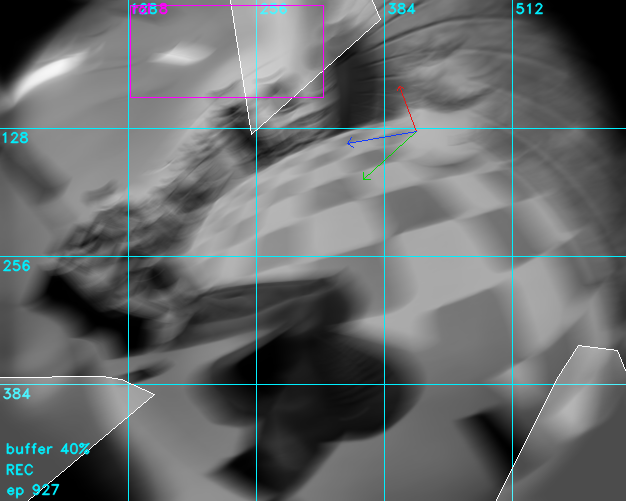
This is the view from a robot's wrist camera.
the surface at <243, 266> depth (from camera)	18.7 centimeters
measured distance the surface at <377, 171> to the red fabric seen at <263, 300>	22.1 centimeters
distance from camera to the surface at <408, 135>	17.0 centimeters
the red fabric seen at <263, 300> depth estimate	13.8 centimeters
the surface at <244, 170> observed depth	339.7 centimeters
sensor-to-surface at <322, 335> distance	10.5 centimeters
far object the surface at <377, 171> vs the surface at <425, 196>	The surface at <377, 171>
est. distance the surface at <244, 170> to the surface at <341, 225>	430.3 centimeters
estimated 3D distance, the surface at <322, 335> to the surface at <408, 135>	30.0 centimeters
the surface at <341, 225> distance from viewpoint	15.6 centimeters
